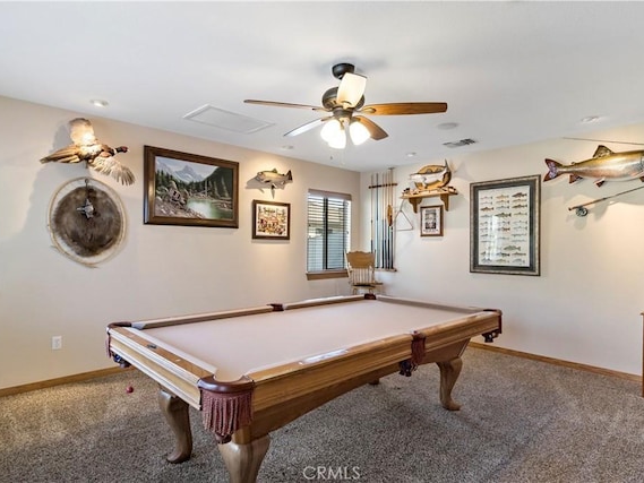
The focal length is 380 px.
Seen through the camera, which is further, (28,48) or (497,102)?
(497,102)

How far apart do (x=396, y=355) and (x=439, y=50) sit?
179 centimetres

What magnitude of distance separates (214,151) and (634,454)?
14.3 ft

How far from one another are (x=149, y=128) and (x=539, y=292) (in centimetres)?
448

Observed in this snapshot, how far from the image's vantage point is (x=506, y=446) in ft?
7.69

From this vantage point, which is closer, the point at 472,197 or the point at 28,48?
the point at 28,48

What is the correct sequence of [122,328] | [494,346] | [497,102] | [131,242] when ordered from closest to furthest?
[122,328] → [497,102] → [131,242] → [494,346]

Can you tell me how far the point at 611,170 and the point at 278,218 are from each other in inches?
141

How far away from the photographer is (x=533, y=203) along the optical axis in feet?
13.8

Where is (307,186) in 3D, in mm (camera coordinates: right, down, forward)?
(-206, -775, 5308)

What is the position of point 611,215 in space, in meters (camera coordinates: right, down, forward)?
(2.82, -0.25, 3.72)

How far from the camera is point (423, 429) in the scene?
2.55m

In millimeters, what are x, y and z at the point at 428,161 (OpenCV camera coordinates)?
(1441, -1090, 5163)

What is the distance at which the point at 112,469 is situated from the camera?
6.79ft

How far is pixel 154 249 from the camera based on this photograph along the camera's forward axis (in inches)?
153

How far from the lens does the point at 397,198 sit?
5.57 m

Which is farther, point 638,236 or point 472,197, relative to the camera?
point 472,197

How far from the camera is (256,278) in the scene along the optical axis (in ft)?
15.4

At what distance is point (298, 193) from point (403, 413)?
3.20 m

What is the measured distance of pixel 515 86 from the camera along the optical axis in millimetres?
2788

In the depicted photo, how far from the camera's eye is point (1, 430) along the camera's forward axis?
249cm

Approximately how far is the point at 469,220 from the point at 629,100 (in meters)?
2.02

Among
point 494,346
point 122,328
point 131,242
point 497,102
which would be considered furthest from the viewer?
point 494,346
